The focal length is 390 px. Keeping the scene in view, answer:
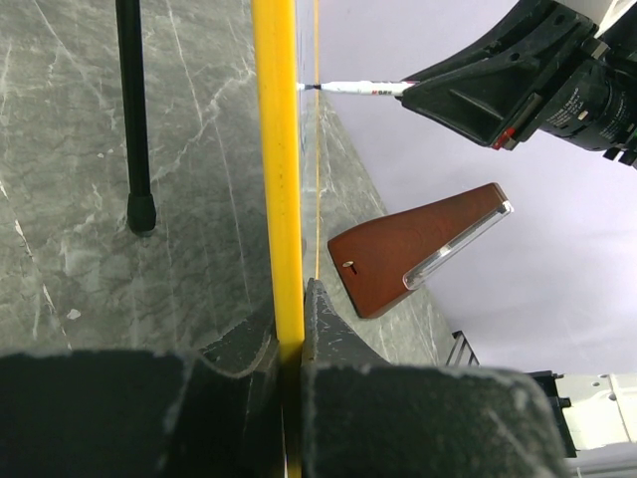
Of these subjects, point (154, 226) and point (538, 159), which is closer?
point (154, 226)

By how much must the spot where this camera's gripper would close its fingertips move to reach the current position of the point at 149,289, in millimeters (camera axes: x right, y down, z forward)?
(-107, 14, 112)

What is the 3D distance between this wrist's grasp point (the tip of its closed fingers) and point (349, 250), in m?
0.32

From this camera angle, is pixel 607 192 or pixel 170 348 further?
pixel 607 192

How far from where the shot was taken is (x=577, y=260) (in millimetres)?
635

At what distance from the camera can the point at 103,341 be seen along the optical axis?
0.729 feet

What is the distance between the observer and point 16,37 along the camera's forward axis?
10.50 inches

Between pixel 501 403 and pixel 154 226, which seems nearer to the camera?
pixel 501 403

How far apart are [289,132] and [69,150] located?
25.3cm

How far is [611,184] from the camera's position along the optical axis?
0.60 metres

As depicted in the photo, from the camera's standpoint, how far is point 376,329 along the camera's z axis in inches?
19.19

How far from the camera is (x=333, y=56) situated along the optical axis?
0.77 m

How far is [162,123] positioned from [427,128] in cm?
51.0

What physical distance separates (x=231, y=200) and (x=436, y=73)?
209 mm

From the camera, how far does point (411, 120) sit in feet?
2.37

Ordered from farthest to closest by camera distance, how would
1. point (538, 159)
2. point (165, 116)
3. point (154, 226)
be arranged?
point (538, 159)
point (165, 116)
point (154, 226)

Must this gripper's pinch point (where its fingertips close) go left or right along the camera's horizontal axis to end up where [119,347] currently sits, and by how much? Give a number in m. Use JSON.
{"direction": "left", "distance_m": 0.110}

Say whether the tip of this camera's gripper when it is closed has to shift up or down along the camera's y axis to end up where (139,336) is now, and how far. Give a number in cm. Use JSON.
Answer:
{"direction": "down", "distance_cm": 4.1}

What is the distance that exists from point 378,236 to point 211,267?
0.21m

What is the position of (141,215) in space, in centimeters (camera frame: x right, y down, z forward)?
(-12.0, -1.8, 26.5)

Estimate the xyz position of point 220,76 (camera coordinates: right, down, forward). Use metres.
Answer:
(-0.115, -0.197, 0.462)

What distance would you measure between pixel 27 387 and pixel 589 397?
0.49 m

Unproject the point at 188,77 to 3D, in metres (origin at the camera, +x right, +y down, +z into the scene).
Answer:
(-0.136, -0.174, 0.409)

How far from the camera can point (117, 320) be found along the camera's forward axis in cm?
23.5

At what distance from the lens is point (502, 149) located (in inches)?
26.00

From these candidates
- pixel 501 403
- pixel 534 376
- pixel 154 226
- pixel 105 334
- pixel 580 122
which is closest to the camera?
pixel 501 403

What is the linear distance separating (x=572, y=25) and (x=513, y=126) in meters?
0.07
